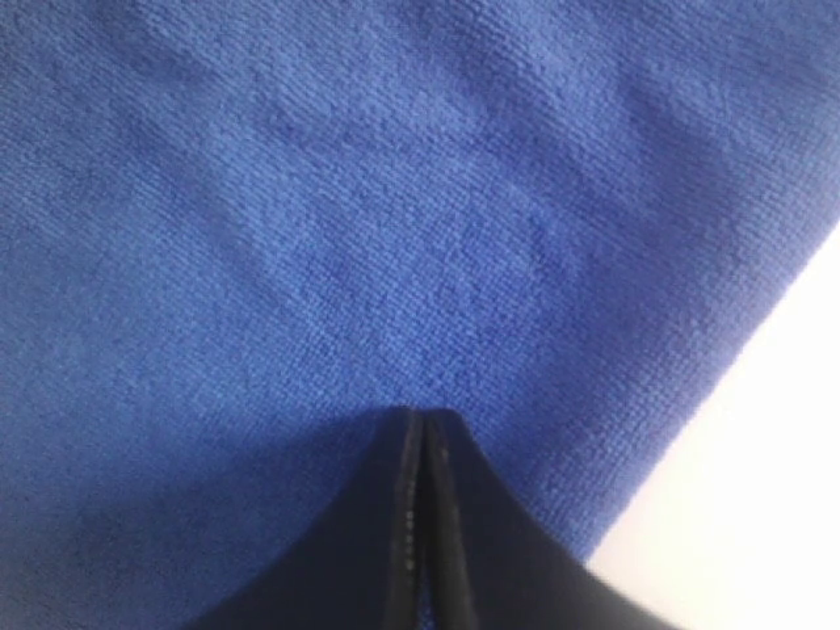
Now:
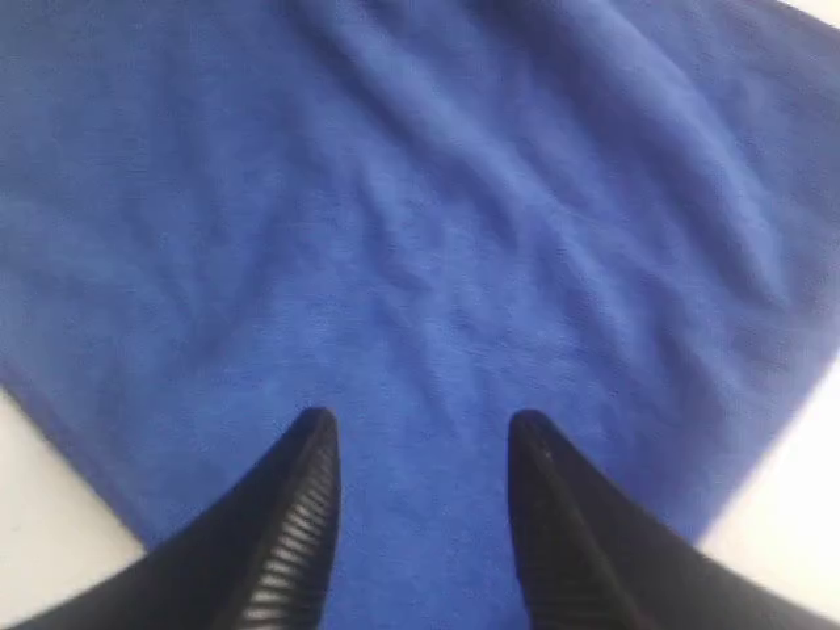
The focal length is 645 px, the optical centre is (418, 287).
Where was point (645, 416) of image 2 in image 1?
[607, 229]
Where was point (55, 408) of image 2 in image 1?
out of view
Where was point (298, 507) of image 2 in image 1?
on the gripper
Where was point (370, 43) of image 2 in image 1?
out of view
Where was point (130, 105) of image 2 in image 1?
out of view
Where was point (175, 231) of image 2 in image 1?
out of view
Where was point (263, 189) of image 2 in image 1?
out of view
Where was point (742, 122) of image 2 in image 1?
out of view
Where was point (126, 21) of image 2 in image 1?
out of view
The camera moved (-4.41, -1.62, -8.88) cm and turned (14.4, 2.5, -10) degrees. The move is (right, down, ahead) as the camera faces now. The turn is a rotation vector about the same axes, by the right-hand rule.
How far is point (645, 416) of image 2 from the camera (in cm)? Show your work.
Match in image 1: (607, 229)
Lens distortion: small
Corrected for the turn = (607, 229) rotated by (-14.4, -2.5, 10) degrees = (572, 423)
Disparity in x = 572 - 645 = -73 px
Pixels from centre = 572 - 418 = 154 px
Depth = (focal length * move right - pixels from centre * move ahead) / disparity = (645 * (-4.41) - 154 * (-8.88)) / (-73) = (-2844.45 - (-1367.52)) / (-73) = -1476.93 / (-73) = 20.2 cm
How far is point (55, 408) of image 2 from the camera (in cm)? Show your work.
Match in image 1: out of view, so can't triangulate
Estimated depth ≈ 20.7 cm
